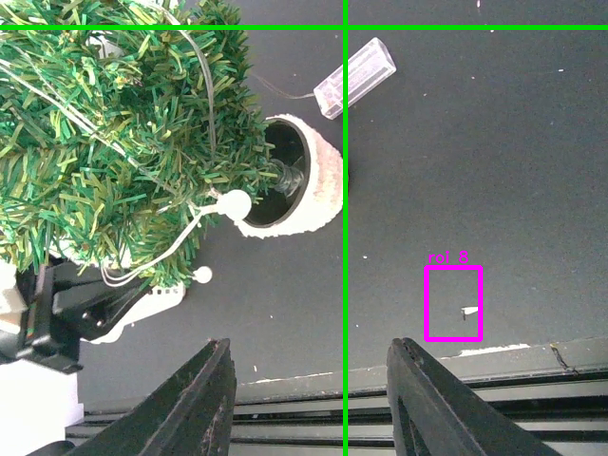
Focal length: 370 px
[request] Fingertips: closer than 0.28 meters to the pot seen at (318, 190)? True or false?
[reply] True
